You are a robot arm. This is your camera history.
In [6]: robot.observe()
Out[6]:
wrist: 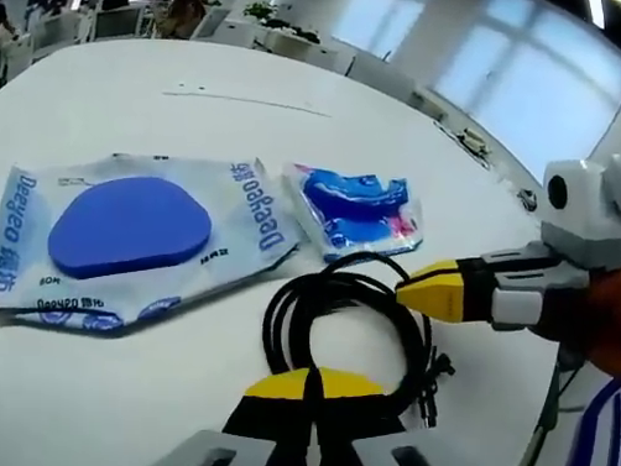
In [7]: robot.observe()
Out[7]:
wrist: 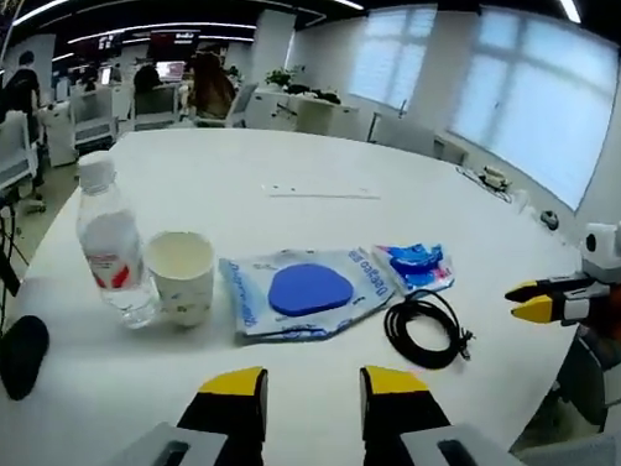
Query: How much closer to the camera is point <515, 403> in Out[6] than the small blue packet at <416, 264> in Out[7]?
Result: 8.8 inches
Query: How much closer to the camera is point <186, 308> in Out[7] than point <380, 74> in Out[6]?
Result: 45.5 inches
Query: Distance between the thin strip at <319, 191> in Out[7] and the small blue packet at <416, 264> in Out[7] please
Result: 11.2 inches
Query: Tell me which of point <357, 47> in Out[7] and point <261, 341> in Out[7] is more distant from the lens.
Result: point <357, 47> in Out[7]
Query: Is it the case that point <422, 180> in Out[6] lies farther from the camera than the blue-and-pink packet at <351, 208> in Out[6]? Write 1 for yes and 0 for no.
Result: 1
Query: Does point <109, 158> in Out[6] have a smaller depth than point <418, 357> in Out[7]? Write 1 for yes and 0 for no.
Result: 1
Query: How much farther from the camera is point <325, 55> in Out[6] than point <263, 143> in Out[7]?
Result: 68.9 inches
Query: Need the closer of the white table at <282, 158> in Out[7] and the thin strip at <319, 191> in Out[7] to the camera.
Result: the thin strip
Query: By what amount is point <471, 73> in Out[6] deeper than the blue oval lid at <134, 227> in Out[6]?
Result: 68.1 inches
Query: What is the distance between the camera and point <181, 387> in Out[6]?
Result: 3.7 inches
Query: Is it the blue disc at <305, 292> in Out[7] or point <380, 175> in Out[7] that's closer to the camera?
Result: the blue disc at <305, 292> in Out[7]
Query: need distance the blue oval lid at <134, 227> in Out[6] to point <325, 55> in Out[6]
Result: 129.1 inches
